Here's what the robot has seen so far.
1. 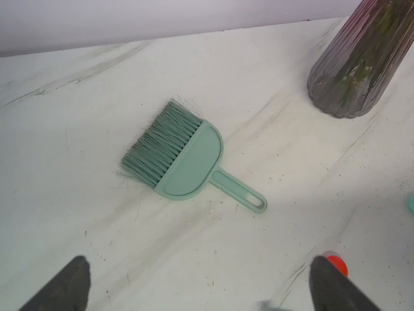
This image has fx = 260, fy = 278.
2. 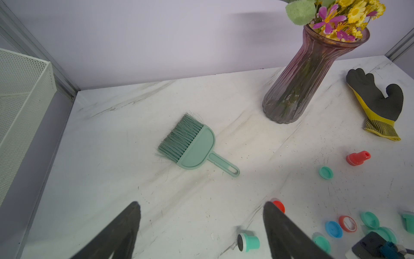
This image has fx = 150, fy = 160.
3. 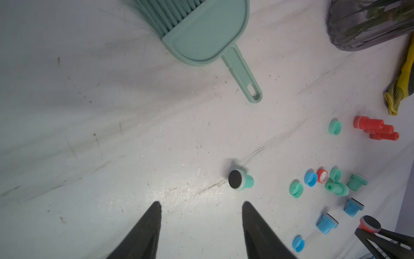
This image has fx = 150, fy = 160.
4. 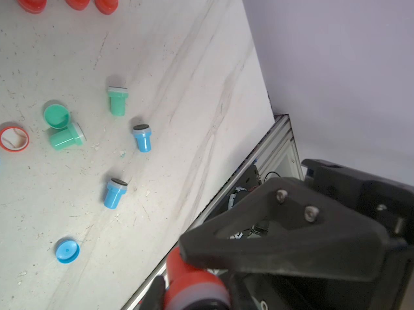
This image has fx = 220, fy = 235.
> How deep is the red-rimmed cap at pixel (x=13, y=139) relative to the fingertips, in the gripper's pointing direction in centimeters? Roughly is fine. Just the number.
16
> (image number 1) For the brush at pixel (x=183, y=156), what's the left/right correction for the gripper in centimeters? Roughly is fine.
left by 3
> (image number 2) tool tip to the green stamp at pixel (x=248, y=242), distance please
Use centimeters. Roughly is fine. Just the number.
22
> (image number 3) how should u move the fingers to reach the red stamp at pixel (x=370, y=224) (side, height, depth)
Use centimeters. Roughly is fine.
right by 32, down by 19, forward by 11
